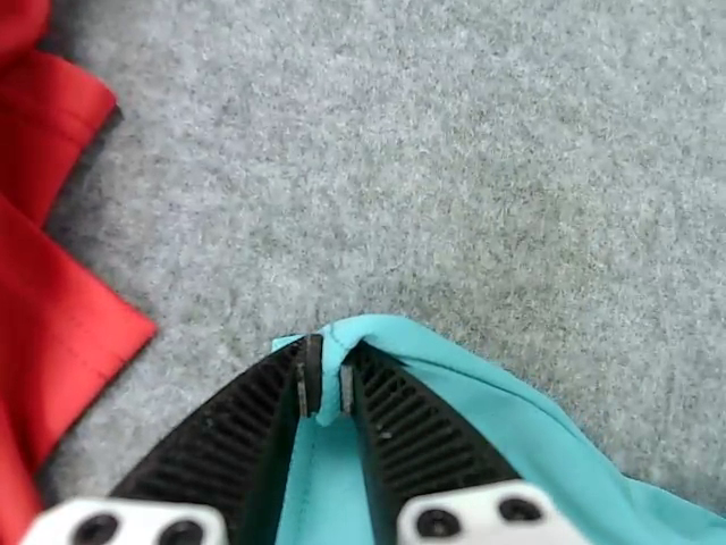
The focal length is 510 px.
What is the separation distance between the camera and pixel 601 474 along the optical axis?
0.150 meters

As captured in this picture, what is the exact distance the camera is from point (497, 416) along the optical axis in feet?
0.485

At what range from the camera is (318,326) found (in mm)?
163

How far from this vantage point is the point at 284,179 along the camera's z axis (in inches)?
6.71

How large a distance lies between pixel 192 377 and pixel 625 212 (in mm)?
161

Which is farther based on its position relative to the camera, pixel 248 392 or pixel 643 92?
pixel 643 92

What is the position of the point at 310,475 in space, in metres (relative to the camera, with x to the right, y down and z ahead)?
(-0.010, 0.055, 0.137)

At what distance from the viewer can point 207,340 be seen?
6.21 inches

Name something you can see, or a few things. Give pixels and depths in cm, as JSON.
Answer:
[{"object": "teal shirt", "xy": [499, 416], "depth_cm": 14.8}, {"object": "red shirt", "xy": [44, 262], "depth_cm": 14.9}]

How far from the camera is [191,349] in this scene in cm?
15.7

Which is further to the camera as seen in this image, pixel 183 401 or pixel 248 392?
pixel 183 401

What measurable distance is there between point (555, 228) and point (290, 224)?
94mm

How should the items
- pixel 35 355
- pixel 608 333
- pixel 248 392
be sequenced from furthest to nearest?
pixel 608 333, pixel 35 355, pixel 248 392

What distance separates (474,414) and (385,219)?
68 mm

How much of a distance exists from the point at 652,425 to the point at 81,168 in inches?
8.09

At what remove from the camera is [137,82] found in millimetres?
169

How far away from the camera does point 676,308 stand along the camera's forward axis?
0.613 feet

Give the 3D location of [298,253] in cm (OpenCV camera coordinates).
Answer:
(-1.6, -0.4, 16.6)
